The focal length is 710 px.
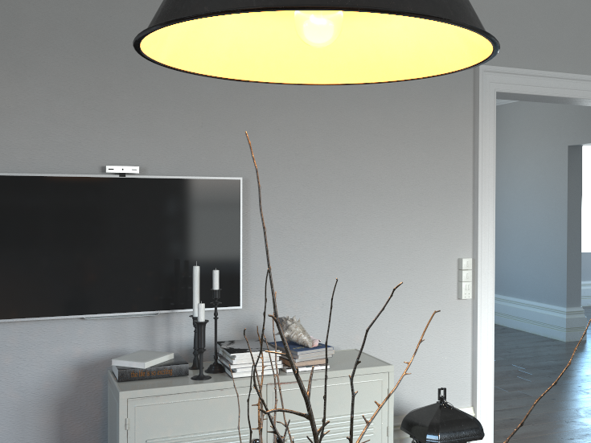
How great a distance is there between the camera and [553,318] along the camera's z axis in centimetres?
758

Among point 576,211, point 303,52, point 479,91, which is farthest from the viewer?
point 576,211

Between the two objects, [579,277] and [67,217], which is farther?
[579,277]

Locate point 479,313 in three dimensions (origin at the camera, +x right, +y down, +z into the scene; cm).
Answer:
(99, 49, 379)

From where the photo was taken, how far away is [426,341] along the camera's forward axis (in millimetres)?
3729

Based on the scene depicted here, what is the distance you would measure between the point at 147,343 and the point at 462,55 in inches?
97.0

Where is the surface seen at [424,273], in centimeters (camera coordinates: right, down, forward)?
(67, 27, 371)

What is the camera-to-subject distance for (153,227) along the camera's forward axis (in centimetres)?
318

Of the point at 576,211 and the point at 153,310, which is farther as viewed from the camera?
the point at 576,211

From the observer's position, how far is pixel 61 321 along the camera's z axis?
309 centimetres

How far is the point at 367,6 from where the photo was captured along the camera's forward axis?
0.76 metres

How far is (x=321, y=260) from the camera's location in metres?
3.50

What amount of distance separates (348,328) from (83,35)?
1.83 metres

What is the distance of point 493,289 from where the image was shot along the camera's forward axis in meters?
3.85

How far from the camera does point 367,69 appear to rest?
1219mm

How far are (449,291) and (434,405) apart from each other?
0.70m

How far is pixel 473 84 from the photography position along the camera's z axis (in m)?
3.79

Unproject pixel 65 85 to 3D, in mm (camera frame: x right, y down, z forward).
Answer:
(-973, -576, 3069)

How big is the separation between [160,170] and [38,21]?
79cm

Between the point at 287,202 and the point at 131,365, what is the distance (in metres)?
1.07

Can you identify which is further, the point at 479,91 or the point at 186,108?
the point at 479,91

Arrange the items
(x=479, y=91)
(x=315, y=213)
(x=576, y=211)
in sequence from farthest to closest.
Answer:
(x=576, y=211) > (x=479, y=91) > (x=315, y=213)

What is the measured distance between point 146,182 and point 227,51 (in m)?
2.06
